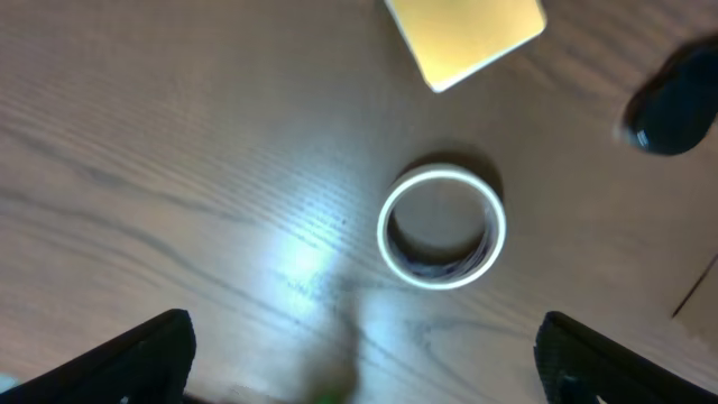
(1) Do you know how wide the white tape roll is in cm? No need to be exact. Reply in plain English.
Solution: Around 9 centimeters, I'd say.
